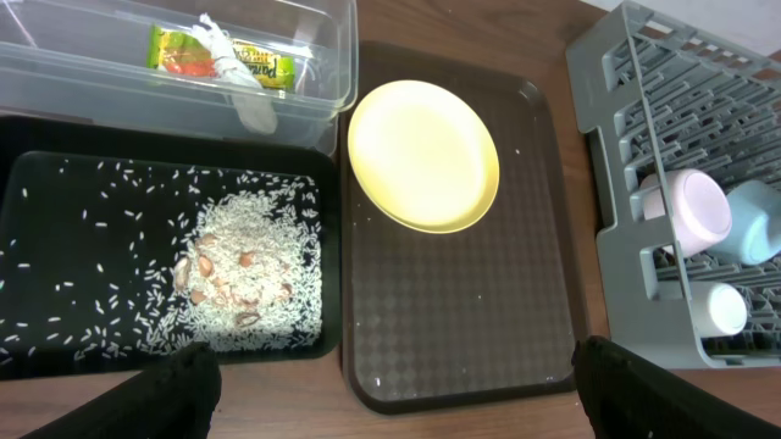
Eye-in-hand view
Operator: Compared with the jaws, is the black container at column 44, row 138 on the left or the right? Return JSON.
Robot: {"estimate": "left"}
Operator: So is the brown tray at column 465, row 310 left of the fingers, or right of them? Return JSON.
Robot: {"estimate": "right"}
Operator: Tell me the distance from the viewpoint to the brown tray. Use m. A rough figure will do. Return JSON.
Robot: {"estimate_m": 0.42}
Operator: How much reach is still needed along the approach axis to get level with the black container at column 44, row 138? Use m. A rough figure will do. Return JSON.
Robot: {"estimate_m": 0.24}
